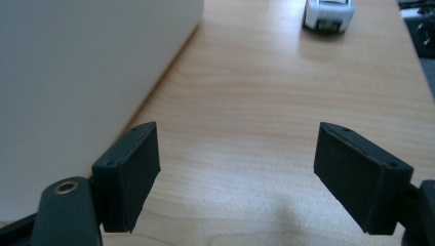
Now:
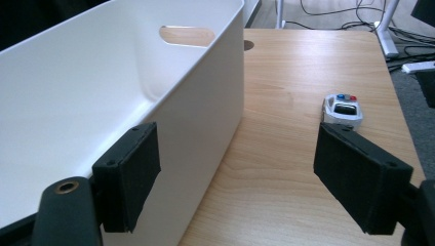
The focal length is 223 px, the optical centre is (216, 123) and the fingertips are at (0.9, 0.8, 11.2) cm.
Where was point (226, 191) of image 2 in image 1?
[174, 101]
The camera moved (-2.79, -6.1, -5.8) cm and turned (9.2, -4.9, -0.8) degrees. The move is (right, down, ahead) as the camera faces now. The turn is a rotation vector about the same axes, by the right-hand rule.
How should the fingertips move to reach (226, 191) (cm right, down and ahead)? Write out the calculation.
Match in image 1: (174, 101)
Lens distortion: small
With the camera's turn undone = (174, 101) rotated by (-9.2, 4.9, 0.8) degrees = (194, 137)
Parallax in y = 137 − 191 = -54 px
Pixels from centre = 137 − 123 = 14 px
Depth = (focal length × move down − pixels from centre × move ahead) ÷ parallax = (223 × (-6.1) − 14 × (-5.8)) ÷ (-54) = (-1360.3 − (-81.2)) ÷ (-54) = -1279.1 ÷ (-54) = 23.7 cm
Right of the camera = (x − centre x) × depth ÷ focal length = (226 − 216) × 23.7 ÷ 223 = 1.1 cm
Down from the camera = (y − centre y) × depth ÷ focal length = (191 − 123) × 23.7 ÷ 223 = 7.2 cm
From the fingertips = (right, down, depth) − fingertips = (1.1, 7.2, 23.7) − (0.9, 0.8, 11.2) = (0.2, 6.4, 12.5) cm
If I closed now, would that point be between the fingertips? no
